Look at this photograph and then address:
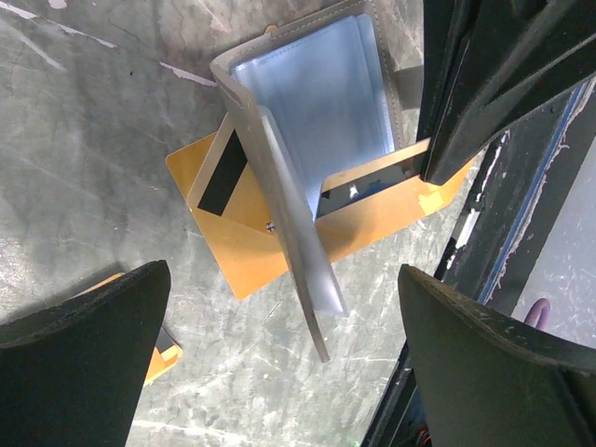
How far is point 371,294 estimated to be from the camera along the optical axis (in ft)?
0.875

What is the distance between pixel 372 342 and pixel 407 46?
0.632ft

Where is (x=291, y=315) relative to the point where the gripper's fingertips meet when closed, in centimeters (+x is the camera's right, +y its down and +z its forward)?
(0.2, 3.6, 8.7)

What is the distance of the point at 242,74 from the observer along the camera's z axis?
163 mm

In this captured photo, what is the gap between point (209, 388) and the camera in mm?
224

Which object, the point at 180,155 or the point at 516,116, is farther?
the point at 180,155

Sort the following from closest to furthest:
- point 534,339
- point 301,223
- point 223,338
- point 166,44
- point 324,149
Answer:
point 534,339 → point 301,223 → point 166,44 → point 324,149 → point 223,338

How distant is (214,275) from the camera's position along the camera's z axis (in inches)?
7.88

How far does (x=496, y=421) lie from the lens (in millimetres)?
75

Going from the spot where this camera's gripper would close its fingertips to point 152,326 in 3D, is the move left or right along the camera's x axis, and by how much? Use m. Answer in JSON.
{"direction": "left", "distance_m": 0.043}

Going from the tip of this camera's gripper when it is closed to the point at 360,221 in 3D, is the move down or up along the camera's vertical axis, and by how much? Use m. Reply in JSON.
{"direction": "up", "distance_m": 0.019}

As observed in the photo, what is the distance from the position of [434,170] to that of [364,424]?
0.811ft

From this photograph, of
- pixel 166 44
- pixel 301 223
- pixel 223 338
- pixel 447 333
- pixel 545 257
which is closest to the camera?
pixel 447 333

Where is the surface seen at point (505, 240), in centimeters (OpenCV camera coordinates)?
(16.8, 1.4, 32.4)

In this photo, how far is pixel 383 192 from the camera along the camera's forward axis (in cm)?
15.1

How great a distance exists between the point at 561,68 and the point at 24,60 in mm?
178

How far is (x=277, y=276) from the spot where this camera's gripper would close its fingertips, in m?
0.071

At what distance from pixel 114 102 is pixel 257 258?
9.8 centimetres

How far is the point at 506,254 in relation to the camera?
1.072 ft

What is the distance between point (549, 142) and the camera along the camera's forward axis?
0.307 meters

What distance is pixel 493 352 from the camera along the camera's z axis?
0.255 feet

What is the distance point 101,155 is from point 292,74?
8.5 cm

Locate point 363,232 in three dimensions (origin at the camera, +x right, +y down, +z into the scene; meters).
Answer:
(0.026, 0.004, 0.161)

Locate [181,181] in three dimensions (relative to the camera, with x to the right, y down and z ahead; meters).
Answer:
(-0.051, -0.018, 0.174)

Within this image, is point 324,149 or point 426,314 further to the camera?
point 324,149

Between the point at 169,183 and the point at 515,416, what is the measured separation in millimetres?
149

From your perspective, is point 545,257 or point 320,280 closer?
point 320,280
